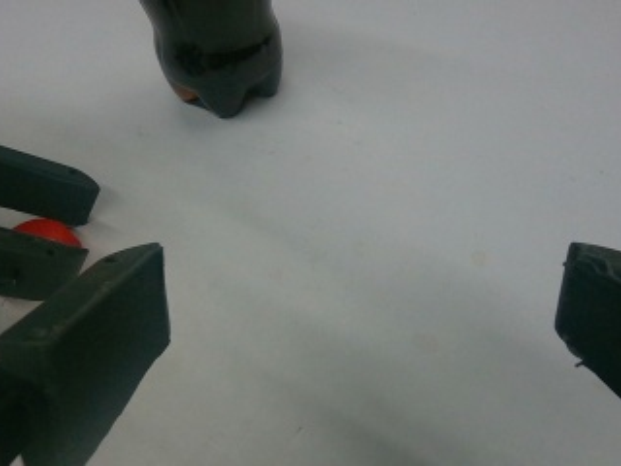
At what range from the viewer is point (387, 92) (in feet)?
0.74

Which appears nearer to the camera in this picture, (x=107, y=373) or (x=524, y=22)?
(x=107, y=373)

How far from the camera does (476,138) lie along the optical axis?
0.20 meters

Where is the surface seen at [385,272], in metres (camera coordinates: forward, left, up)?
(0.162, -0.029, -0.015)

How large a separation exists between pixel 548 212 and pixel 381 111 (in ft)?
0.31

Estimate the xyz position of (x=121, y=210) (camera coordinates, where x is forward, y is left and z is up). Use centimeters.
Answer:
(18.8, 8.3, 1.0)

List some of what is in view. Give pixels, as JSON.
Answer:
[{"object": "cap", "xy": [47, 232]}]

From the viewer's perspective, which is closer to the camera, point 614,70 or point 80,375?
point 80,375

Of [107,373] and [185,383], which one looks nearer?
[107,373]

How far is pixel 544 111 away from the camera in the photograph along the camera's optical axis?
211 mm

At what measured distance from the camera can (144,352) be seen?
3.09 inches

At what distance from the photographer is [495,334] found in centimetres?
14.5

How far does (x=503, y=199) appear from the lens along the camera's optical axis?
0.589 feet

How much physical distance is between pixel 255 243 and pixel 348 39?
15.5 centimetres

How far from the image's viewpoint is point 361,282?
0.16 m

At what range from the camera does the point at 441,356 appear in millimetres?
143

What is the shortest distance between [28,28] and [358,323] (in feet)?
0.98
